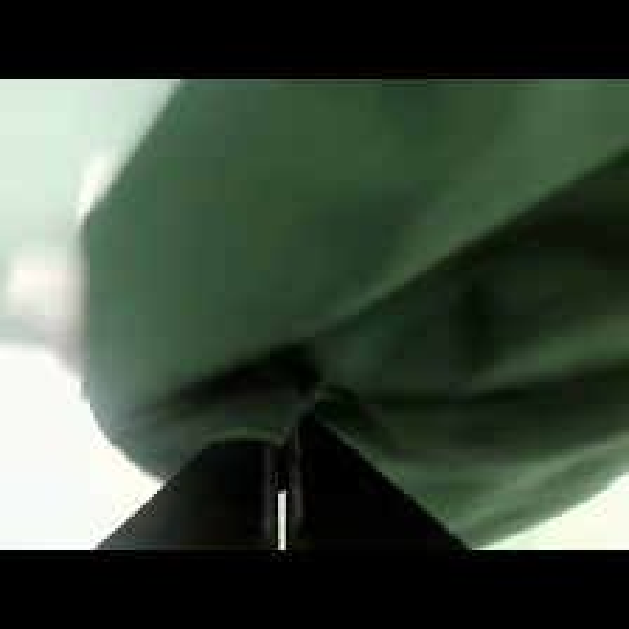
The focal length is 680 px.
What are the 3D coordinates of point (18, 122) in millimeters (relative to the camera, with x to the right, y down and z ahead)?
(-50, -37, 122)

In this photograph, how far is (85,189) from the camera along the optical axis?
0.14m

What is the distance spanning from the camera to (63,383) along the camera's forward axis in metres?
0.16

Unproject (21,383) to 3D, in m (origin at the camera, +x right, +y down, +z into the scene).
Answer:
(-0.061, 0.013, 0.151)

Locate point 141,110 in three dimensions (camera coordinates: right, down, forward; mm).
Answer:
(-29, -41, 129)

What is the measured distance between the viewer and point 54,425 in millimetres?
162

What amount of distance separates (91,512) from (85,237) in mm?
83

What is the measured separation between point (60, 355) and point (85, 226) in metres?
0.03

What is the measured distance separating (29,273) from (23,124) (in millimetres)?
30

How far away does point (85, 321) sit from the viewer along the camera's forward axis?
0.15 metres

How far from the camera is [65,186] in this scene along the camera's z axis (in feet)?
0.43

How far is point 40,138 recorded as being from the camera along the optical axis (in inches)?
4.95

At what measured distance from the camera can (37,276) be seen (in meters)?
0.14

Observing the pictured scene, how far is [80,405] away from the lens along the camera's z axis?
0.533ft

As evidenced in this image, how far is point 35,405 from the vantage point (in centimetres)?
15.6

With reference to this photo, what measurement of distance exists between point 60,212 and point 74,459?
0.224ft

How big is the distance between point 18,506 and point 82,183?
3.39 inches
